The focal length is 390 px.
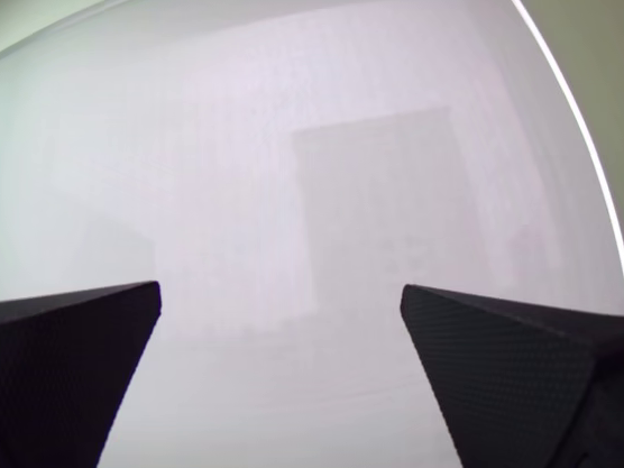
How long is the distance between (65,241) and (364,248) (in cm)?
57.7

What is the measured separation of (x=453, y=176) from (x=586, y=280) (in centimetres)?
31.4

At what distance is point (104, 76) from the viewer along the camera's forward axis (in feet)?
2.461

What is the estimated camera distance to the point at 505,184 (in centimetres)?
60.8

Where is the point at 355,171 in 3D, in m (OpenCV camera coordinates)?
(0.073, -0.104, 0.638)

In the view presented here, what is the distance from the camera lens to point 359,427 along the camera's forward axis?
54.1 cm

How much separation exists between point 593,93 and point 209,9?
890 mm

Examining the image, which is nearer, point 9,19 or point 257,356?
point 257,356

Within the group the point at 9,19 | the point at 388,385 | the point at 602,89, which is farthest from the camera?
the point at 9,19

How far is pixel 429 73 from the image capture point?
66.7cm

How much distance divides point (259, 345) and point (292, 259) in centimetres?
14.7

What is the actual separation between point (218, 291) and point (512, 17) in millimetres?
838

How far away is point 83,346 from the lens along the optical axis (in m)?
0.067

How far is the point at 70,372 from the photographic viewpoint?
0.204 feet

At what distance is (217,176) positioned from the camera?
0.661 metres

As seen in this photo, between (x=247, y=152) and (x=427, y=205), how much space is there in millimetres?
323

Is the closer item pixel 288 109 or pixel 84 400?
pixel 84 400

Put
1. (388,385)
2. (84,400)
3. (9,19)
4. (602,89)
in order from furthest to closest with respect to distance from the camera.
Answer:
(9,19) → (602,89) → (388,385) → (84,400)

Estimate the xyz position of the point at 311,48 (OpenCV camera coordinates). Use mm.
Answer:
(3, -366, 703)

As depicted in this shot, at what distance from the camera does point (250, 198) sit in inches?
25.43

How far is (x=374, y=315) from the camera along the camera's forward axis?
58.4 cm

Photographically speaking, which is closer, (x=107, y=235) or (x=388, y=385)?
(x=388, y=385)

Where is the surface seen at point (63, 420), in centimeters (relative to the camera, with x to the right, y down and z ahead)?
(-4.8, 3.9, 5.9)
